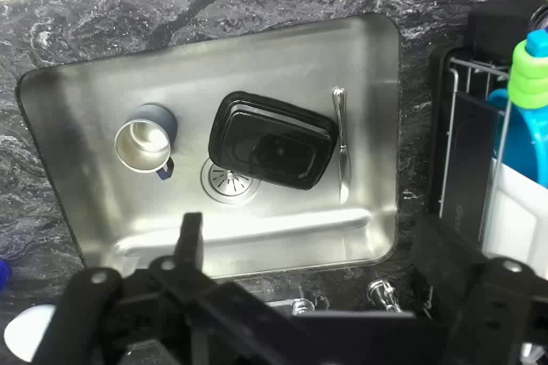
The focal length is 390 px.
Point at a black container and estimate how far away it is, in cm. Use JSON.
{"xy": [272, 139], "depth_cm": 67.7}
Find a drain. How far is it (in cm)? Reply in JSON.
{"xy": [230, 188], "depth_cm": 78.0}
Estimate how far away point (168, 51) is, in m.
0.661
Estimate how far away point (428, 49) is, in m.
0.516
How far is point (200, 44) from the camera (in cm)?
65.6
